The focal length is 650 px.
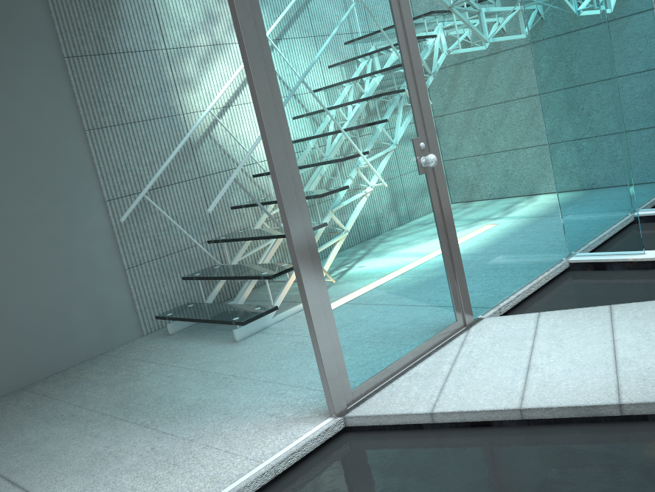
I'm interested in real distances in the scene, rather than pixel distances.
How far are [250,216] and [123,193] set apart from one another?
0.92 m

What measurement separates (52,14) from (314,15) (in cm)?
204

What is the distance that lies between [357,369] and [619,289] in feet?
4.53

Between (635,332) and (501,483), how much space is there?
0.90 meters

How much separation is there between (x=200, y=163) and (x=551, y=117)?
214 centimetres

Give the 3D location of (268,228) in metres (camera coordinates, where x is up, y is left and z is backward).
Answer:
(0.10, 0.35, -3.92)

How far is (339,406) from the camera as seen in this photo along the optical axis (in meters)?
2.16

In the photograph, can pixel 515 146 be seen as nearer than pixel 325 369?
No

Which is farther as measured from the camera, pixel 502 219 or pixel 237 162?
pixel 237 162

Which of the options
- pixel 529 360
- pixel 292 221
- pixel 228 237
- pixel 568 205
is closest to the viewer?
pixel 292 221

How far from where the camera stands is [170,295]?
13.0 ft

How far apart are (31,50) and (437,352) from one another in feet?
8.62

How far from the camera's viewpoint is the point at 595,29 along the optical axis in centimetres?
296

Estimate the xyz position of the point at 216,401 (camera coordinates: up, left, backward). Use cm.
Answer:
(-60, 43, -254)

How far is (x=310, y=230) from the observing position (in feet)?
6.90

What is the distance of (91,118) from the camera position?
3663 millimetres

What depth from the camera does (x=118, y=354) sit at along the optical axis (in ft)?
11.7

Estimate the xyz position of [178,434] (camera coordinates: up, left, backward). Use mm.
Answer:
(-661, 523, -2323)

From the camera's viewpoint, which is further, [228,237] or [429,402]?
[228,237]

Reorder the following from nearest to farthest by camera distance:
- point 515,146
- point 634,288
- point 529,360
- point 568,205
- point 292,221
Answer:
point 292,221 → point 529,360 → point 634,288 → point 515,146 → point 568,205

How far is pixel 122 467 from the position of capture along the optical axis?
216 cm

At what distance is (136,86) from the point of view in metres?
3.87

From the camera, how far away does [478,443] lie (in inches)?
74.5
